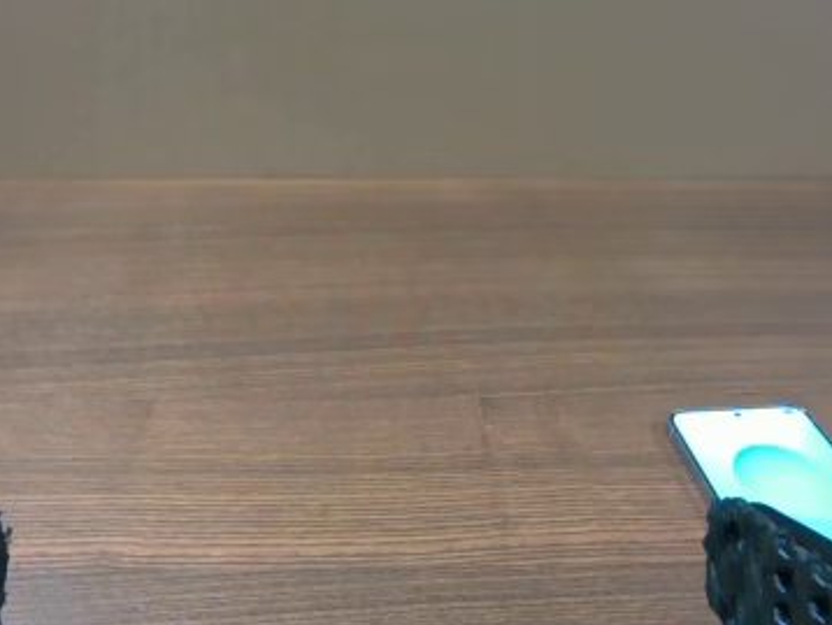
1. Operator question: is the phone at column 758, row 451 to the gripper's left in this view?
No
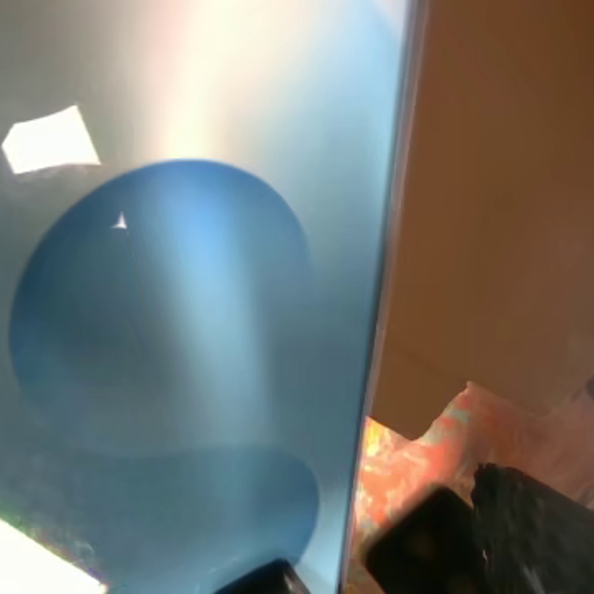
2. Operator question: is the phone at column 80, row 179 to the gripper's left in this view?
Yes
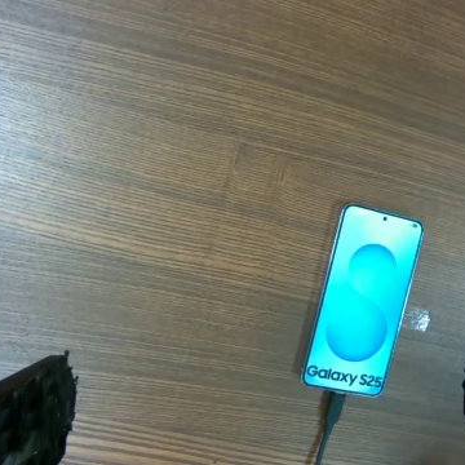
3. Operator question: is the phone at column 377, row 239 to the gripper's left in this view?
No
